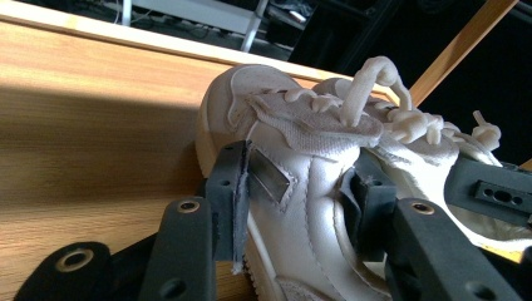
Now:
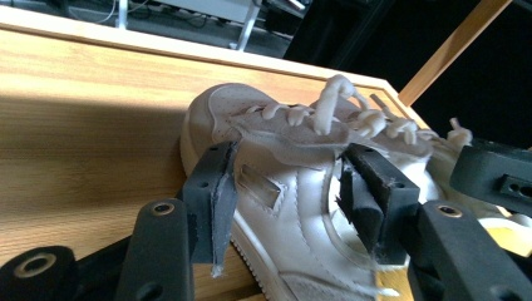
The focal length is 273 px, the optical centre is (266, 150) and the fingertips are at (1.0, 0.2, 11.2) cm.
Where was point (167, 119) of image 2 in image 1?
[160, 114]
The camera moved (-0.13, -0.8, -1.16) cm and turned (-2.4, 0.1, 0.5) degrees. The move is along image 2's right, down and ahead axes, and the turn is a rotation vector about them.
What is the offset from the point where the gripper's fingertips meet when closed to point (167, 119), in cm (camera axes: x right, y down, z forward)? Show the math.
Same point in image 1: (160, 114)
Lens distortion: small
Without the rotation = (160, 114) rotated by (2.4, -0.1, -0.5) degrees = (158, 103)
Disparity in y = 103 − 119 = -16 px
Pixels from centre = 103 − 150 = -47 px
Depth = (focal length × move down − pixels from centre × move ahead) / disparity = (273 × (-0.8) − (-47) × (-1.16)) / (-16) = (-218.4 − 54.52) / (-16) = -272.92 / (-16) = 17.1 cm
Right of the camera = (x − centre x) × depth / focal length = (167 − 266) × 17.1 / 273 = -6.2 cm
Down from the camera = (y − centre y) × depth / focal length = (119 − 150) × 17.1 / 273 = -1.9 cm
Offset = (right, down, depth) − fingertips = (-6.2, -1.9, 17.1) − (1.0, 0.2, 11.2) = (-7.2, -2.1, 5.9) cm
Would closing now pinch that exact spot? no
